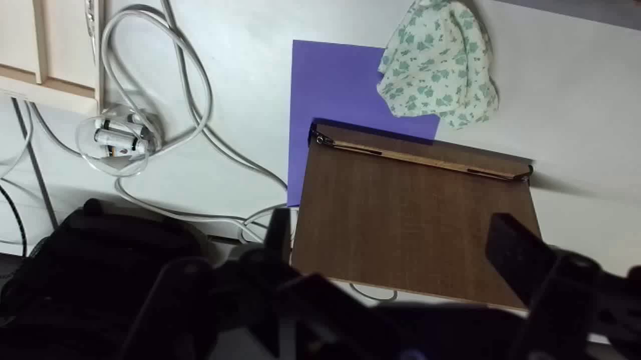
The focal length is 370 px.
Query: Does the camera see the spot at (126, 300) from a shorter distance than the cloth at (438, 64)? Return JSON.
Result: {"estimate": false}
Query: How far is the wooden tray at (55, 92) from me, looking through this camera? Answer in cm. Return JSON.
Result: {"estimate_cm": 61.3}
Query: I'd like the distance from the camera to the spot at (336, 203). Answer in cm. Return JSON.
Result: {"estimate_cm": 57.7}
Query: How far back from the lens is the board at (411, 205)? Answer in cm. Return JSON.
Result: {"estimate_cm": 59.6}
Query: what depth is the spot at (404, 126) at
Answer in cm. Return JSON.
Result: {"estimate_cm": 65.0}
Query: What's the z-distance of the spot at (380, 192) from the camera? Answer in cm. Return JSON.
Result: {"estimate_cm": 60.1}
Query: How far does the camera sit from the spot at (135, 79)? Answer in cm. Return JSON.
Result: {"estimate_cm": 62.1}
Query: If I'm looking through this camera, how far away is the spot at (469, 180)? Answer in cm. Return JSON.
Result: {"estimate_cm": 64.4}
